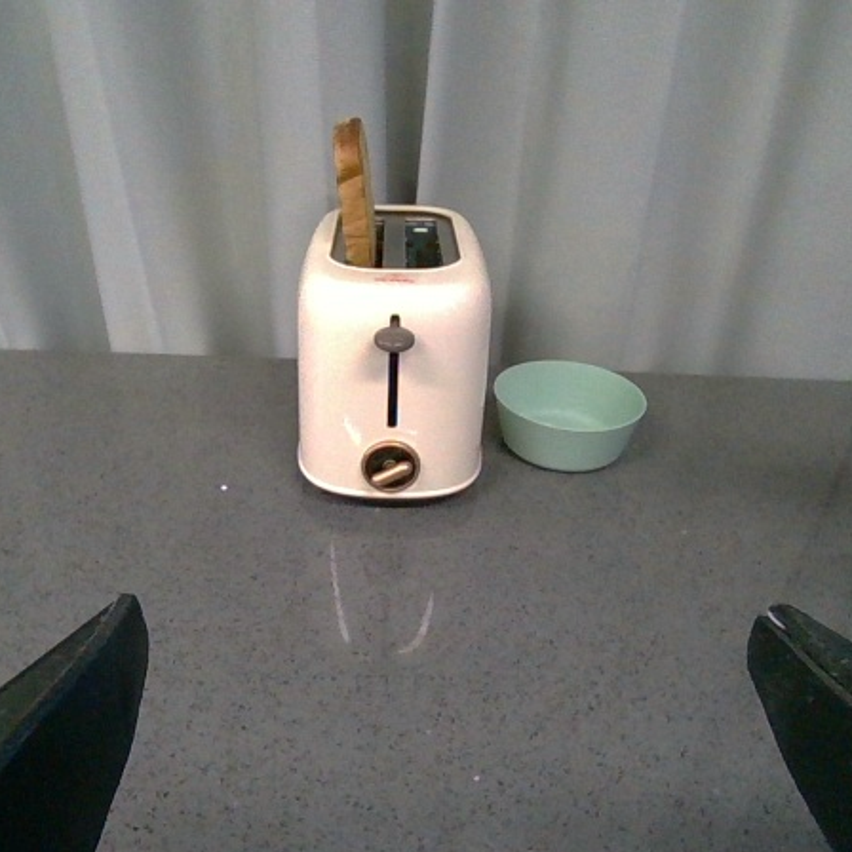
Q: distance between the brown slice at (350, 160) and the pale green bowl at (571, 413)? A rough figure will do.
30 cm

gripper aperture needed for the toaster? A rough figure will do.
12 cm

Which of the two, the toaster or the pale green bowl, is further from the camera?
the pale green bowl

Report the depth value at the brown slice. A rough figure will do.
49 cm

